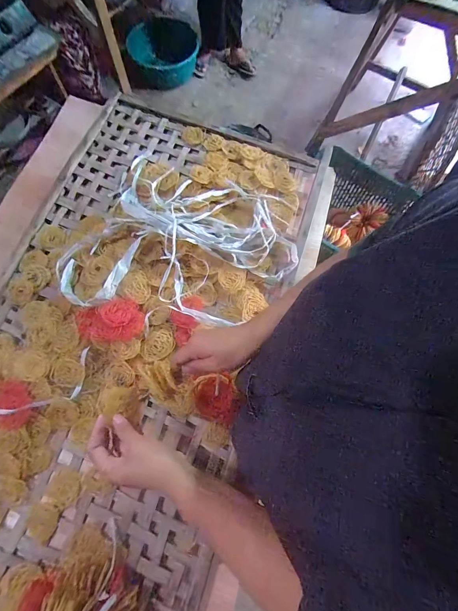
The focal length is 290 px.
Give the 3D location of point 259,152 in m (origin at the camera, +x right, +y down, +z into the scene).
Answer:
(0.076, -0.389, 0.752)

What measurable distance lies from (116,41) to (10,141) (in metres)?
0.660

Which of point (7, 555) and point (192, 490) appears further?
point (7, 555)

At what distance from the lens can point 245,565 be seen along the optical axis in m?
0.317

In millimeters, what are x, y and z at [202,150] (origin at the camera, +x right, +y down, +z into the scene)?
(-69, -398, 757)

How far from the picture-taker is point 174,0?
166.3cm

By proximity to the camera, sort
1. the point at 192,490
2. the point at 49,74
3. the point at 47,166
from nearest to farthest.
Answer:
1. the point at 192,490
2. the point at 47,166
3. the point at 49,74

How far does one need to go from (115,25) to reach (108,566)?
183.2cm

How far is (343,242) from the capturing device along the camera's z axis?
3.984 ft

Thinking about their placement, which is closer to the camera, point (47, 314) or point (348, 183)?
point (47, 314)

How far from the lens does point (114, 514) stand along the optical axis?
0.521 meters

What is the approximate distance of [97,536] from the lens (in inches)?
19.99

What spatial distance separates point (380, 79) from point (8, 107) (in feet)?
6.011

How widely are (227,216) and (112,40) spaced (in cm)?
125.8

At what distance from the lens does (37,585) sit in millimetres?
404

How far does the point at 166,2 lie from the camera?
165.7 cm

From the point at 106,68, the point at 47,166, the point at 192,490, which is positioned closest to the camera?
the point at 192,490

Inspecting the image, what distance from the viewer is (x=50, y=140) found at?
2.286ft

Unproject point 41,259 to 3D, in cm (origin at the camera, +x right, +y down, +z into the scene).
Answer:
(-41.0, -10.1, 64.0)

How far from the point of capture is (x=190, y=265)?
624 mm

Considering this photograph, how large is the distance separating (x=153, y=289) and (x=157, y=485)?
369 millimetres

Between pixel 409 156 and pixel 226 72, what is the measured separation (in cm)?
111.9

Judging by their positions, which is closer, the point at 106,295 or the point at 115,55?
the point at 106,295
